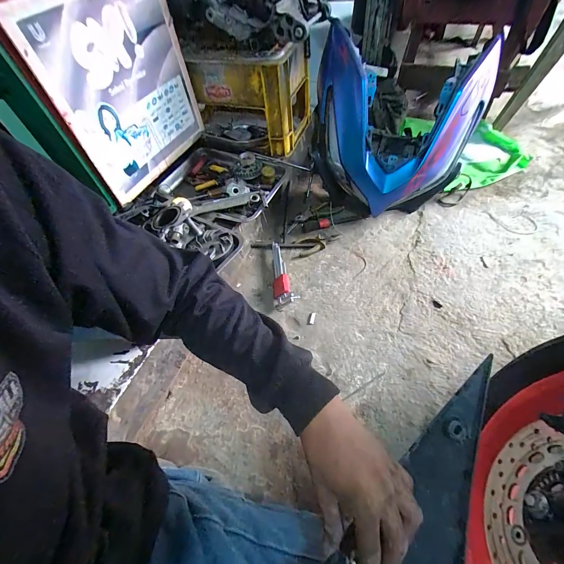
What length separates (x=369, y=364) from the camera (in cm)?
66.4

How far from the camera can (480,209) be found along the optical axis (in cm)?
91.6

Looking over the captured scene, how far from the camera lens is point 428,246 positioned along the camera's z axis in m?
0.853

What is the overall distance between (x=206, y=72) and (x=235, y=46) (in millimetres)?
119

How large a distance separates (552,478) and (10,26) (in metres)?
0.970

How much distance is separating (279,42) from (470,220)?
29.31 inches

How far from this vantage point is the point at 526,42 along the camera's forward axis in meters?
0.939

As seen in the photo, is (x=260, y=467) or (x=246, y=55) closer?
(x=260, y=467)

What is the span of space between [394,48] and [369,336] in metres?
1.279

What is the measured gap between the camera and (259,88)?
79.9cm

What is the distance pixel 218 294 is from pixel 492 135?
1234 millimetres

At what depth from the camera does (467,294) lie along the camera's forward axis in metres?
0.753

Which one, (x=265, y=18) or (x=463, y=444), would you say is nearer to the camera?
(x=463, y=444)

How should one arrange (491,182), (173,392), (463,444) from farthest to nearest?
(491,182), (173,392), (463,444)

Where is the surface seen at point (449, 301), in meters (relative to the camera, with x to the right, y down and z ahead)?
(0.428, 0.049, 0.747)

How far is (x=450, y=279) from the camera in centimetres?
78.0

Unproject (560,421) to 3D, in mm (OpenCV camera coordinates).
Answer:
(307, 154, 322)

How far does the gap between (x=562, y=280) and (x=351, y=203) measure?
1.941 feet

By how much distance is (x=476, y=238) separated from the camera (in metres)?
0.859

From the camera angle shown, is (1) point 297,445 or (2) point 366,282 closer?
(1) point 297,445

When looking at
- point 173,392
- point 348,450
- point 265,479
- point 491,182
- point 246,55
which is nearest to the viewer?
point 348,450

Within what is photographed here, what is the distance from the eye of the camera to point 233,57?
75.4 cm

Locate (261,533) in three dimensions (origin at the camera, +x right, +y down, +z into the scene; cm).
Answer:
(-2.3, 27.9, 32.4)
